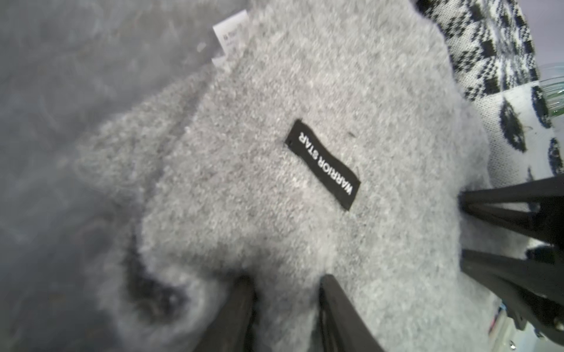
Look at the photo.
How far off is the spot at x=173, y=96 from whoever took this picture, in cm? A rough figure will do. 11 centimetres.
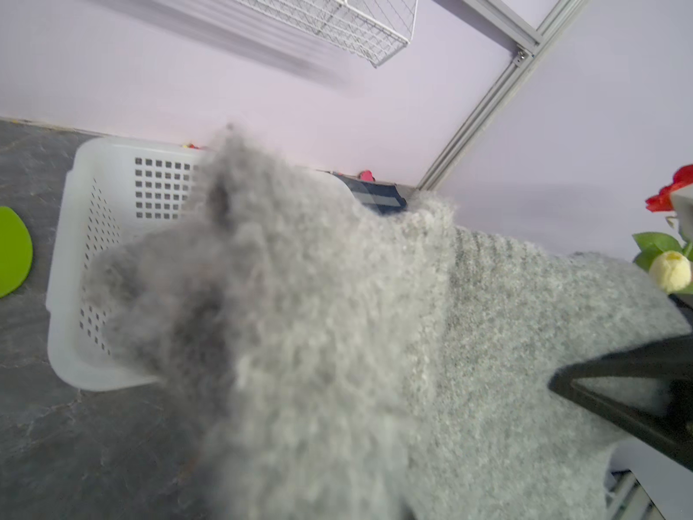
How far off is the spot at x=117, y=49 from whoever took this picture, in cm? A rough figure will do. 39 centimetres.
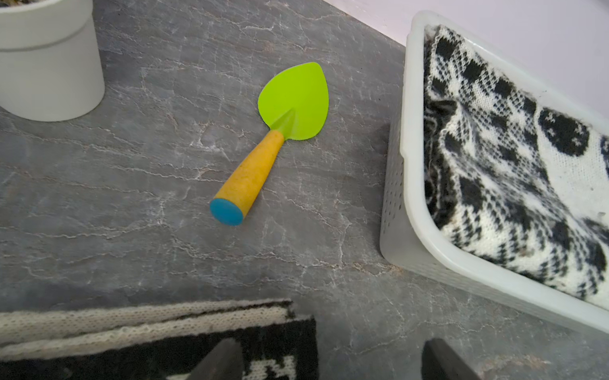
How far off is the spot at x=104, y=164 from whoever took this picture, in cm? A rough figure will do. 21 centimetres.
